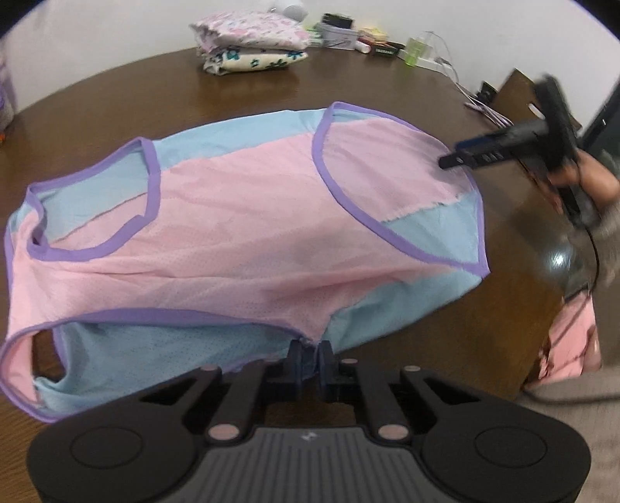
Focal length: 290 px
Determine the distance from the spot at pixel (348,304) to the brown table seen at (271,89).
355 mm
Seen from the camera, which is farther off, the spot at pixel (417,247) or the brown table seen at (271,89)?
The brown table seen at (271,89)
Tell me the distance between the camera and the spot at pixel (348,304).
210 mm
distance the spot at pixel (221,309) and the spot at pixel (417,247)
182 mm
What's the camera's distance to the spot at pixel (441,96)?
550 mm
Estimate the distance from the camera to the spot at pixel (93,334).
156 mm
